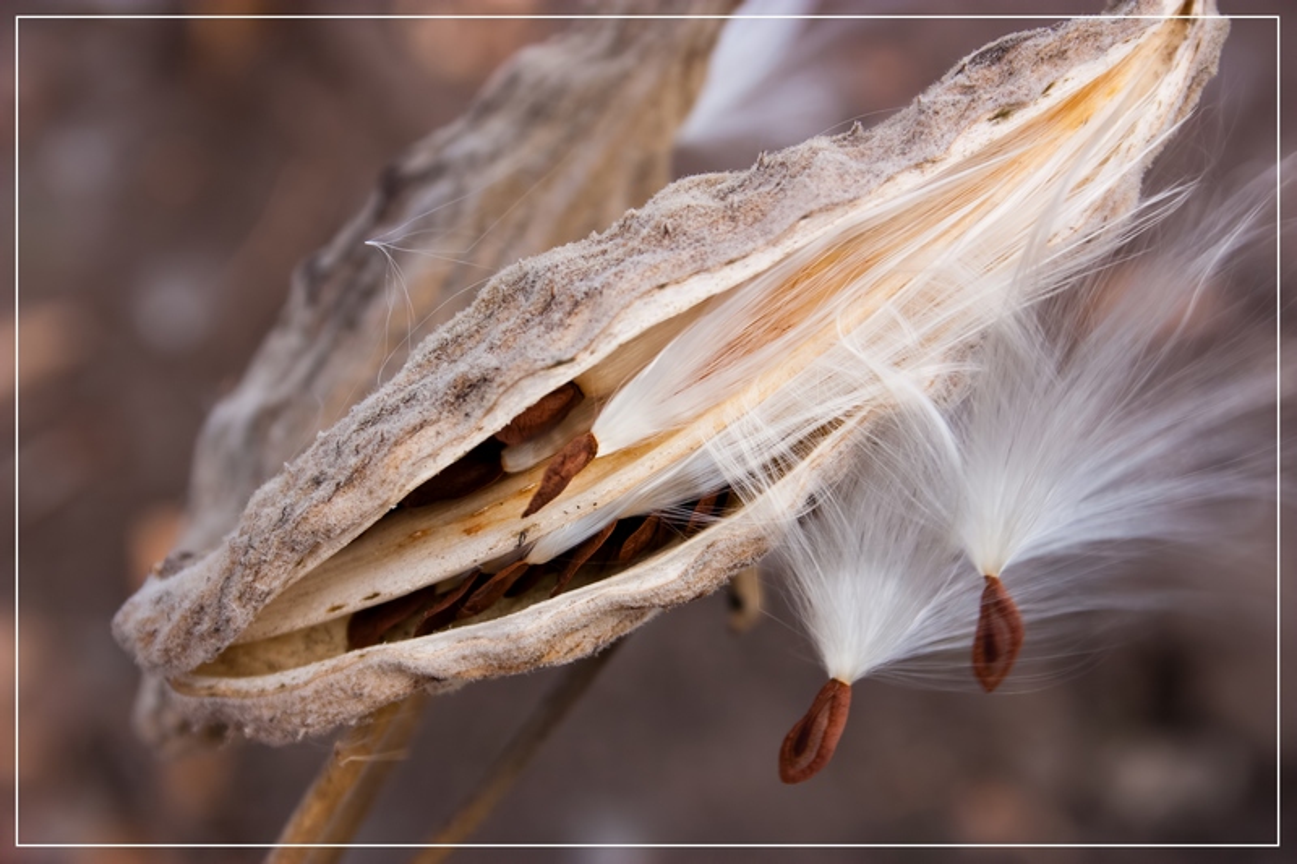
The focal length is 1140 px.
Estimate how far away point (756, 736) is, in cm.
13.5
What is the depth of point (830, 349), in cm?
7.1
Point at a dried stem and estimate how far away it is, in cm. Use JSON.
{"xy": [516, 757], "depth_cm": 10.5}
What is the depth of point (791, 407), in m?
0.071
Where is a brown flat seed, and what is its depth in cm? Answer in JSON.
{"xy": [996, 636], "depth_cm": 7.5}
